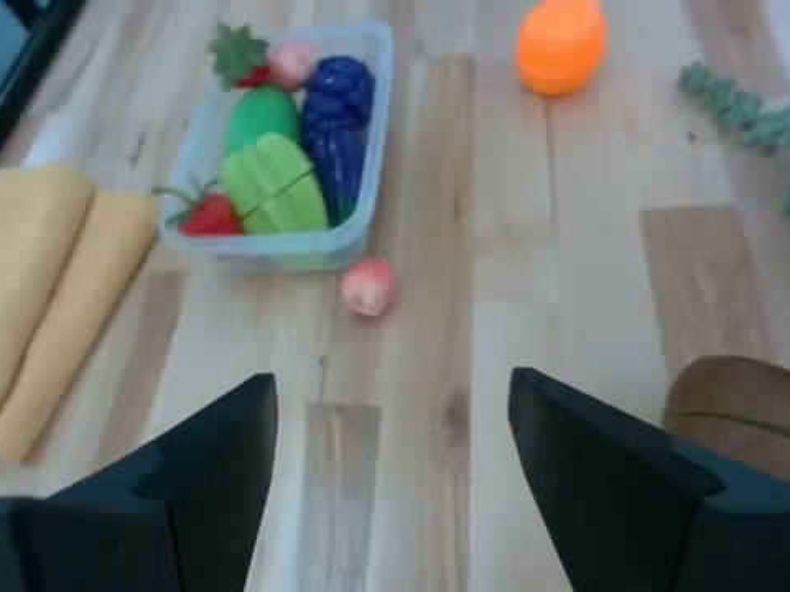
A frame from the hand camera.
- After rotating this photo by 180 degrees, is the small pink fruit seen at (371, 282) to the left or right of the orange seen at (563, 27)?
= right
- After the wrist spins the camera 360 degrees about its viewing axis, where does the orange seen at (563, 27) appear, left or right?
= right
- If a printer prints this photo starting from its top edge, which of the orange seen at (563, 27) or the small pink fruit seen at (371, 282) gets printed first?
= the orange
